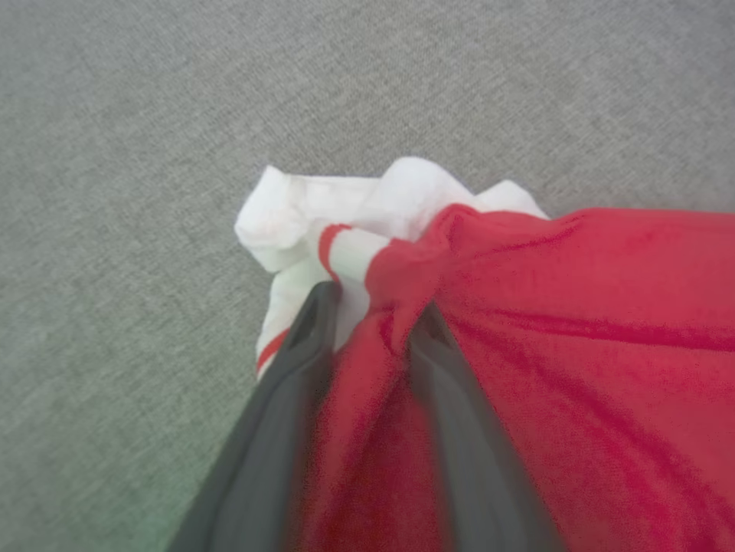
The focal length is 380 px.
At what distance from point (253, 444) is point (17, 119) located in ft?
0.42

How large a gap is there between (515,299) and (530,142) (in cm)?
4.4

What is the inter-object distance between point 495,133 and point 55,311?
125 millimetres

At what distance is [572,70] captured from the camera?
0.341ft

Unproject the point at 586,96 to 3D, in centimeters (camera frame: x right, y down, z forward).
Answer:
(6.3, -5.1, 10.2)

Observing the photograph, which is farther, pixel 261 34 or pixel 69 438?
pixel 261 34

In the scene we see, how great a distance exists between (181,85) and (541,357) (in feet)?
0.41

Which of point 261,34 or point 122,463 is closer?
point 122,463

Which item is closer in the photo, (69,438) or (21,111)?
(69,438)

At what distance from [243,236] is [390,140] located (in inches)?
1.85

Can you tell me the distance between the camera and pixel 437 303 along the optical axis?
0.10m

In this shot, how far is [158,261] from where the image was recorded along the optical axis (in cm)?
9.9

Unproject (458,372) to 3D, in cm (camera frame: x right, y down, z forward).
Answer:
(1.8, 1.8, 7.2)

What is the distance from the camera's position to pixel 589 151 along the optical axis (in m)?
0.10

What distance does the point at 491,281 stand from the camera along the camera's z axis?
9.5 cm

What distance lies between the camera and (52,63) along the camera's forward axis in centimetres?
11.7

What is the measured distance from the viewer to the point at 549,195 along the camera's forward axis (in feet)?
0.32

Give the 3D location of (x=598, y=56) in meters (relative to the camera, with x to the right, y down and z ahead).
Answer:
(0.069, -0.066, 0.104)

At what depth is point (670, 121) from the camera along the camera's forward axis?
0.10 meters

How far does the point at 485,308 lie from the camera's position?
9.4 cm
